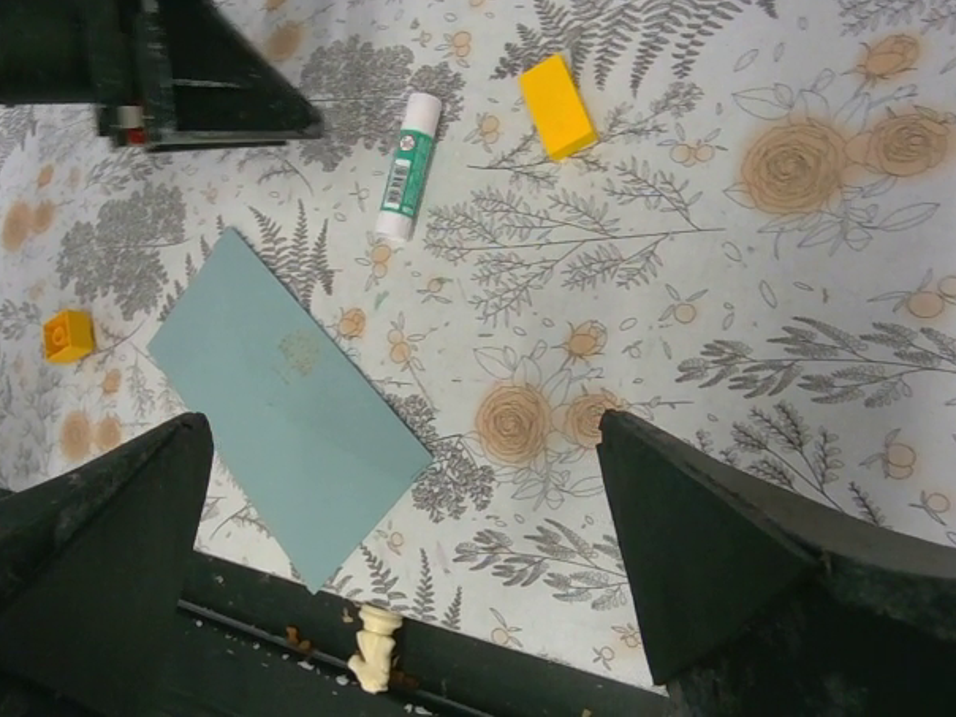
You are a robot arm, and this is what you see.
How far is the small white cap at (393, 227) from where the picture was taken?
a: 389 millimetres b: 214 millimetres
a

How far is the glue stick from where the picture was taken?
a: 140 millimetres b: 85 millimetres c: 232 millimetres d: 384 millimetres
d

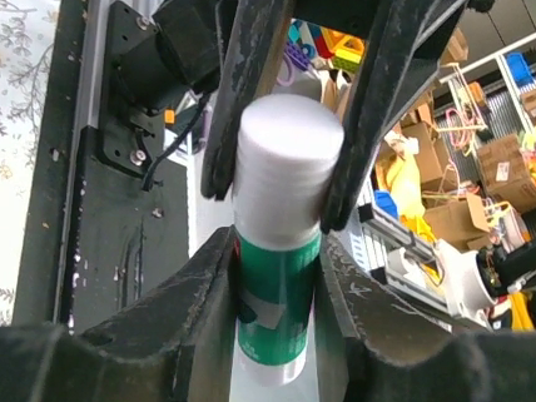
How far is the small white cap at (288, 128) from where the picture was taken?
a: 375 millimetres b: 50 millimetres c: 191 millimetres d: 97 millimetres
d

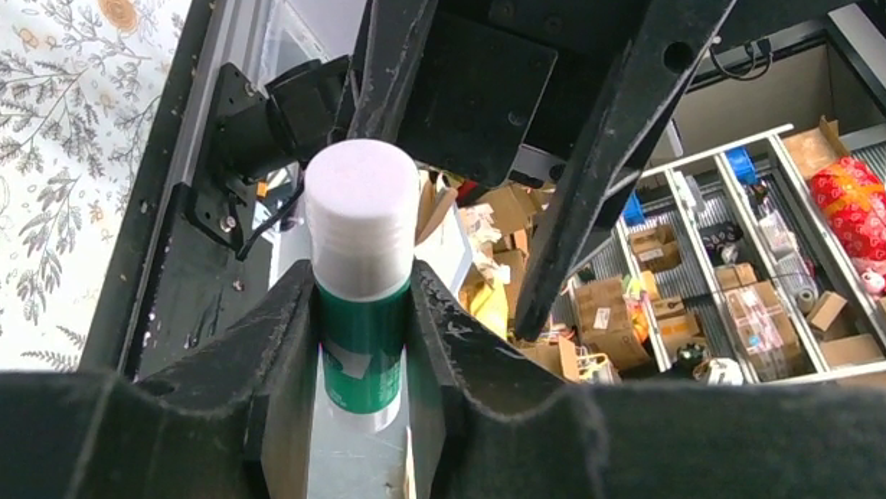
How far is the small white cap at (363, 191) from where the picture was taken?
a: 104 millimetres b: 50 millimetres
a

